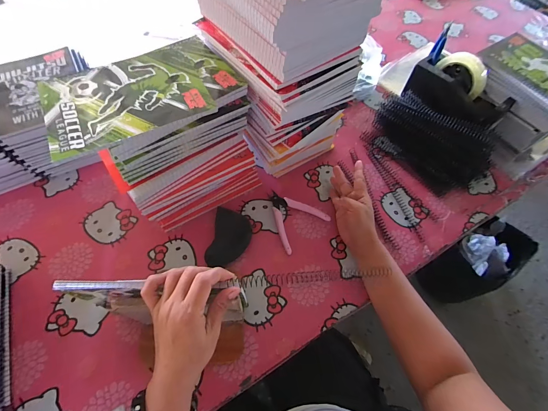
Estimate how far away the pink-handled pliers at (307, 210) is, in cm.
51.7
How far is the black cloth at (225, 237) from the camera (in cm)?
47.8
